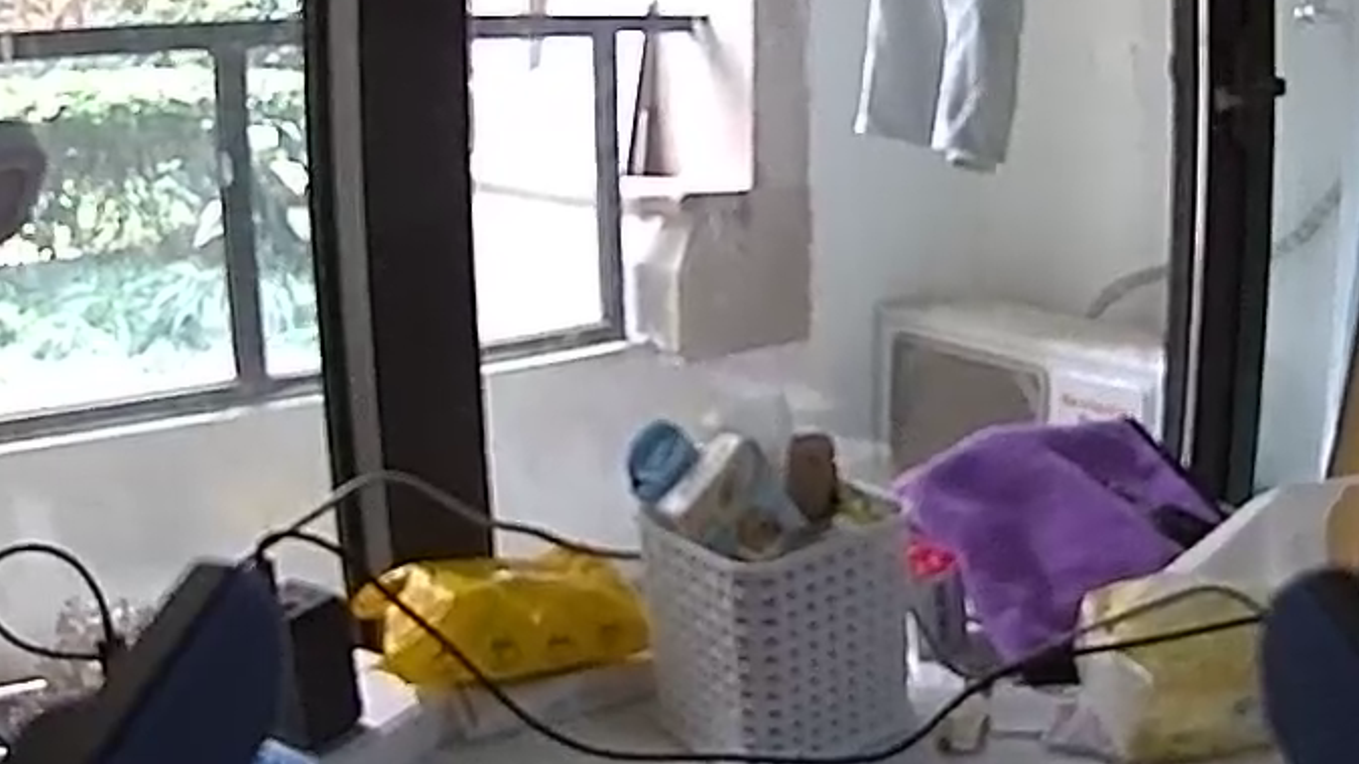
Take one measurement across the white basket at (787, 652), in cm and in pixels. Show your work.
Actual size ~ 11.8 cm
Edge pixels: (652, 640), (906, 629)
Apparent size = sqrt((906 - 652)**2 + (640 - 629)**2) = 254 px
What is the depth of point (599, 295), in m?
0.824
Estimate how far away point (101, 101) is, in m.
0.577
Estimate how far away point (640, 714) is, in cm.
58.3
